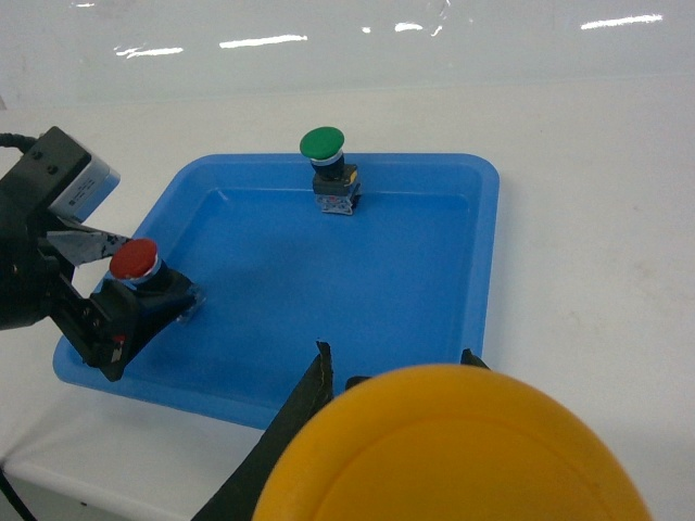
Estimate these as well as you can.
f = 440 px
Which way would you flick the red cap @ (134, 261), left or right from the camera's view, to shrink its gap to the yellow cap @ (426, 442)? right
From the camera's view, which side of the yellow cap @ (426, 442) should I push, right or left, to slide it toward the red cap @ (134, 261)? right
